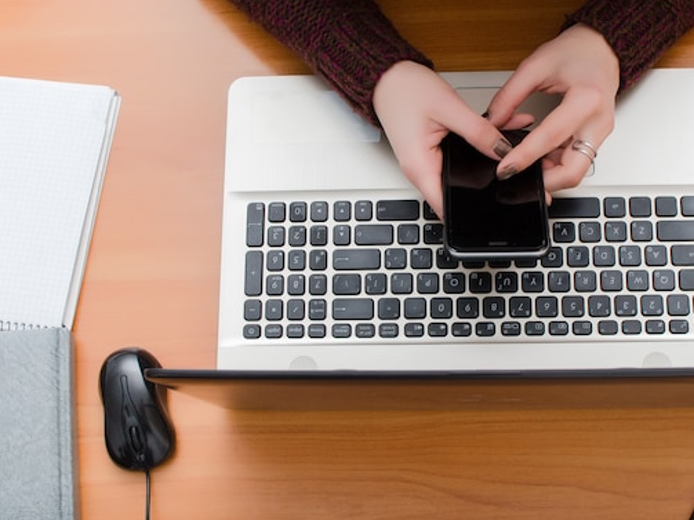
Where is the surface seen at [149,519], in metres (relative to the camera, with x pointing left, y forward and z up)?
(0.17, 0.64, -0.23)

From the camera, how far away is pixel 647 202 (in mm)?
608

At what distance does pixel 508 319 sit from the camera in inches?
23.6

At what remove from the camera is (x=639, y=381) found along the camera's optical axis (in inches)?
16.9

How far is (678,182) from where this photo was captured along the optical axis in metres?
0.61

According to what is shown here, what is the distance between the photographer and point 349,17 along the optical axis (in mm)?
647

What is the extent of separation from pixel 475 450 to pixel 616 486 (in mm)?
123

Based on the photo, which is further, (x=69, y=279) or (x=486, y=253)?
(x=69, y=279)

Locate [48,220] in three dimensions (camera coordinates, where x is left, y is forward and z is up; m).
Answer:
(0.28, 0.69, 0.04)

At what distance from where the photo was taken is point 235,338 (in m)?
0.62

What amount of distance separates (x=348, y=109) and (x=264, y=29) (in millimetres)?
127

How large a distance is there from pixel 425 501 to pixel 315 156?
1.03 ft

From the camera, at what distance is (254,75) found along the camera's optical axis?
70 centimetres

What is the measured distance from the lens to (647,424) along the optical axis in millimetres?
627

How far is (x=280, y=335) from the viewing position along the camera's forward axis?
2.01 feet

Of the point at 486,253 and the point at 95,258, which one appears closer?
the point at 486,253

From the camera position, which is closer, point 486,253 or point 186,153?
point 486,253

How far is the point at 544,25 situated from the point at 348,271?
1.01ft

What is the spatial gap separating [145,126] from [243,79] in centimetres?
11

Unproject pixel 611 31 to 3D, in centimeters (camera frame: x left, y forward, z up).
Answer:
(-23, 62, 20)

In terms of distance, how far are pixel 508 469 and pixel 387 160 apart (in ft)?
0.95
